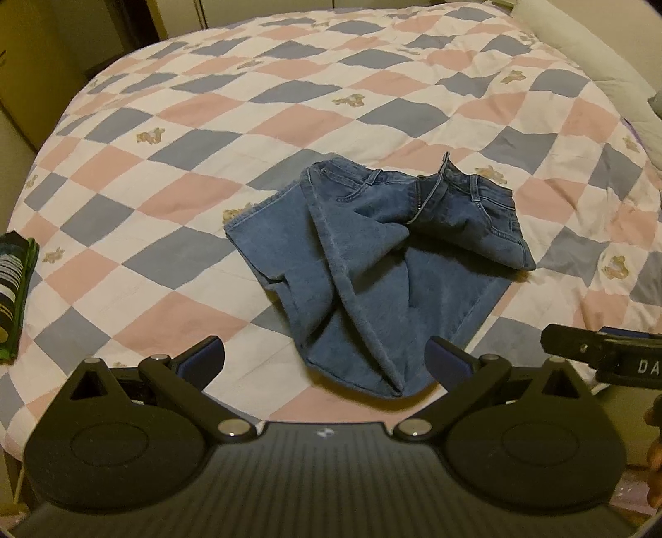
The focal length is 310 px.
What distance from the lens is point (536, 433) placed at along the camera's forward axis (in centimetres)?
4.9

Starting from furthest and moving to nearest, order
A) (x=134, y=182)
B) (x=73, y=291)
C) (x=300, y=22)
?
(x=300, y=22), (x=134, y=182), (x=73, y=291)

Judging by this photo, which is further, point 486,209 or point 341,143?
point 341,143

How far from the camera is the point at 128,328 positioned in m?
0.423

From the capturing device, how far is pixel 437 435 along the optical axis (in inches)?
2.32

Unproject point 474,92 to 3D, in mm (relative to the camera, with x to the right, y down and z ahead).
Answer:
(401, -472, 665)

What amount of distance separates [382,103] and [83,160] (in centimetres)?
77.2

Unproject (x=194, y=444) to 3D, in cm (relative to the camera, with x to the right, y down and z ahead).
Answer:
(-2.7, 3.7, 5.3)

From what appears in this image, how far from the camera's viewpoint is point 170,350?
0.411 m

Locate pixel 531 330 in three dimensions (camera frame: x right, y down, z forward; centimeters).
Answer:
(32.3, 9.8, 40.1)

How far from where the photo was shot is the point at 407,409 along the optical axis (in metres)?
0.371

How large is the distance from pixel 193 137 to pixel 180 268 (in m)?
0.338

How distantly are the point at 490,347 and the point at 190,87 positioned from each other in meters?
0.937

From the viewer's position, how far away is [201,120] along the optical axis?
2.106 feet

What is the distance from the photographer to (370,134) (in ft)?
1.985

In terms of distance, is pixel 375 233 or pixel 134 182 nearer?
pixel 375 233

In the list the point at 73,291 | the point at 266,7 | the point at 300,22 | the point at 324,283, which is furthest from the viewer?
the point at 266,7

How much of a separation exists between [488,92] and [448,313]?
0.642 m

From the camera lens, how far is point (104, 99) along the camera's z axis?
0.747 metres

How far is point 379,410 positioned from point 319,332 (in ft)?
0.437

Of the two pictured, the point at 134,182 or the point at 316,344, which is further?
the point at 134,182

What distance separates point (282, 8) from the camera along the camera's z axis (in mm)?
1472

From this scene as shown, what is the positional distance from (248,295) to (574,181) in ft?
2.271
